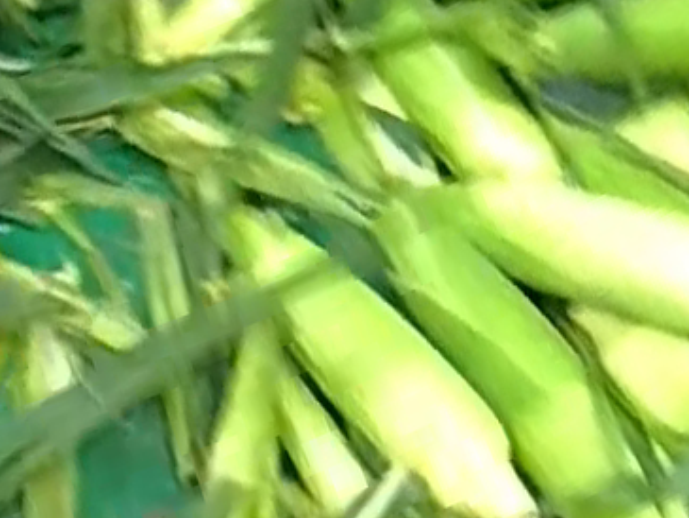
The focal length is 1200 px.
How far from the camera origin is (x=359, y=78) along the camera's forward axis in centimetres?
73.2

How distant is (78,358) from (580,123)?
30.2 cm

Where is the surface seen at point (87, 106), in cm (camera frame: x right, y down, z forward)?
(-14.7, -8.7, 68.0)

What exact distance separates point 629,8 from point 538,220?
125 millimetres

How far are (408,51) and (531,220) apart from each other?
0.139 metres

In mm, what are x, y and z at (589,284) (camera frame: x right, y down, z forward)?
(123, 12, 609)

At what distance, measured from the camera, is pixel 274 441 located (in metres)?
0.573

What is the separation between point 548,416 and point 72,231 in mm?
287

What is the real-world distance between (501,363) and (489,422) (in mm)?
29

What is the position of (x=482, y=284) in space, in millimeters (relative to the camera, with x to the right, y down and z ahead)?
(69, 13, 610)

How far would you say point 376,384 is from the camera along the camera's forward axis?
57.1 cm

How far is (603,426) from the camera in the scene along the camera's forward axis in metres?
0.560

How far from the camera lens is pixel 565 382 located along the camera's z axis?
575mm

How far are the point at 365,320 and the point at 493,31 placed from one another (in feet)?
0.680

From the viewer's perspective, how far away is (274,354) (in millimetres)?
566

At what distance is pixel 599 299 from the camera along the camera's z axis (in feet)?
1.999

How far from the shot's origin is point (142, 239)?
66.9 centimetres

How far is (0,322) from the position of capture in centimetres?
61.7

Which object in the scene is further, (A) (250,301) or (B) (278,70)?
(B) (278,70)
